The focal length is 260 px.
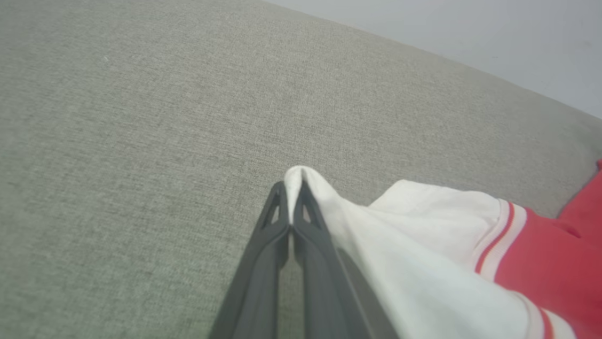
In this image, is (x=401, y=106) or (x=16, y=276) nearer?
(x=16, y=276)

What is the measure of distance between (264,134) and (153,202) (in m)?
0.075

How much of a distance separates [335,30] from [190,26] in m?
0.164

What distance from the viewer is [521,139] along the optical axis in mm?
244

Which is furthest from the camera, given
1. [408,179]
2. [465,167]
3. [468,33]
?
[468,33]

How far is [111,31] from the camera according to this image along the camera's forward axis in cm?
20.8

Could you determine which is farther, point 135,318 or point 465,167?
point 465,167

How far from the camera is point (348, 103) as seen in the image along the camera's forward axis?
0.212 m

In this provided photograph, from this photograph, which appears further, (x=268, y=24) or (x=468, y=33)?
(x=468, y=33)

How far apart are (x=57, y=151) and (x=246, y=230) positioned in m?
0.107

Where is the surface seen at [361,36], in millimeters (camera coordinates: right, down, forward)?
(74, -163, 317)

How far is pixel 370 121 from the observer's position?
0.204 meters

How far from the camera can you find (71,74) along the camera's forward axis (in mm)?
166

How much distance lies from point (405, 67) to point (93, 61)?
0.284 meters

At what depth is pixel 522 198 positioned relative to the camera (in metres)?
0.190

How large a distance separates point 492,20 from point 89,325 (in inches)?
28.16

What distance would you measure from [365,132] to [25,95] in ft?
0.718

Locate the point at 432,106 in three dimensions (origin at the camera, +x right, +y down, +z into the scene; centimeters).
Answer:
(12.3, -5.9, 24.2)

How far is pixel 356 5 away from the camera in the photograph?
51.2cm

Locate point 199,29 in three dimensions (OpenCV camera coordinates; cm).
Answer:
(-9.3, -12.9, 23.8)

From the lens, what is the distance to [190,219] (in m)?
0.127

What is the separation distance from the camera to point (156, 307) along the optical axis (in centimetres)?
10.5

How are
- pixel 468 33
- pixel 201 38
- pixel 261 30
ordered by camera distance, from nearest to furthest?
pixel 201 38 < pixel 261 30 < pixel 468 33
